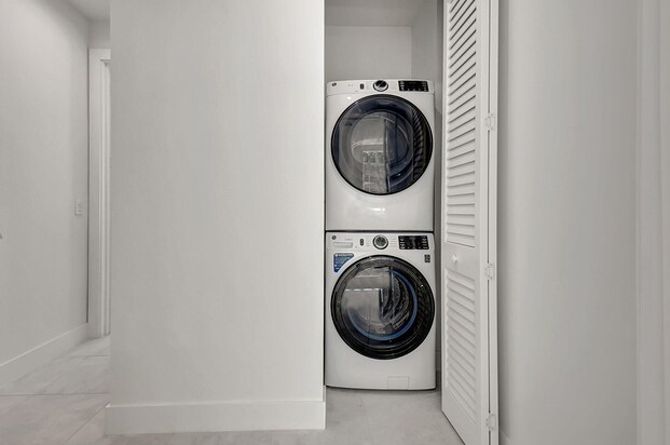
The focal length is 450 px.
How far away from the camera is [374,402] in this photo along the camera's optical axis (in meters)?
2.38

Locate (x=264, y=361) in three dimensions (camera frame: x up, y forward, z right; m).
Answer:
(-0.64, 2.08, -0.32)

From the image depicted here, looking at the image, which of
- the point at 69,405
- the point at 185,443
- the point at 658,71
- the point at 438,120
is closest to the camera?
the point at 658,71

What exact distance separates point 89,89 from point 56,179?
844 millimetres

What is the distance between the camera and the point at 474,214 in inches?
71.0

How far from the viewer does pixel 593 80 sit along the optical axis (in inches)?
46.8

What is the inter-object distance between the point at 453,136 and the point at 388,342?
1.17 m

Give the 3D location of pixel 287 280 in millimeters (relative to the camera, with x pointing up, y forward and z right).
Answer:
(-267, 2088, -220)

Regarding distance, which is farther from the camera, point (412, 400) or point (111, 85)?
point (412, 400)

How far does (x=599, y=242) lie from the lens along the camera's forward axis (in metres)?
1.17

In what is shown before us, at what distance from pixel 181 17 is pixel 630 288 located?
201 centimetres

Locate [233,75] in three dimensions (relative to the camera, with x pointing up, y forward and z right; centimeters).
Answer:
(67, 206, -46)

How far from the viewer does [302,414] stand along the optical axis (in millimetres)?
2070

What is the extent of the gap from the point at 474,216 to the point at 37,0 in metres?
3.11

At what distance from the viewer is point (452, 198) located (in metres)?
2.09

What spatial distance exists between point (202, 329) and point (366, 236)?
100 centimetres

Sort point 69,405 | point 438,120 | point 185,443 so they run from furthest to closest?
point 438,120
point 69,405
point 185,443

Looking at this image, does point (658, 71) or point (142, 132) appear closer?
point (658, 71)

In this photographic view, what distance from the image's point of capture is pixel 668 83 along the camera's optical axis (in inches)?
30.3

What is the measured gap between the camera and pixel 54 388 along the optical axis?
255 centimetres

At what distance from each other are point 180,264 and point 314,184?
711mm

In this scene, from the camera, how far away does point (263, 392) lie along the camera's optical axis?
208 centimetres

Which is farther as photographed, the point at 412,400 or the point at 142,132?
the point at 412,400
